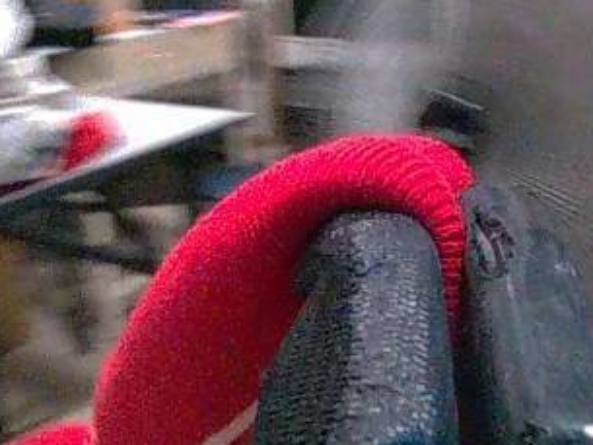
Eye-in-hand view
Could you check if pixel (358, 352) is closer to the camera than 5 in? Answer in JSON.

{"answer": true}

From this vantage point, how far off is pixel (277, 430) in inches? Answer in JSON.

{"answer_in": 2.5}

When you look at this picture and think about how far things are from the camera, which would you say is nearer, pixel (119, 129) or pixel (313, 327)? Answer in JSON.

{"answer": "pixel (313, 327)"}

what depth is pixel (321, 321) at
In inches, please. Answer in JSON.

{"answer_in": 2.7}

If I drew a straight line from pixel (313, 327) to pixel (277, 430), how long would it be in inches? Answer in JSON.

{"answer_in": 0.4}

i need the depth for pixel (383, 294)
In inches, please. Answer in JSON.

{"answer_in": 2.7}

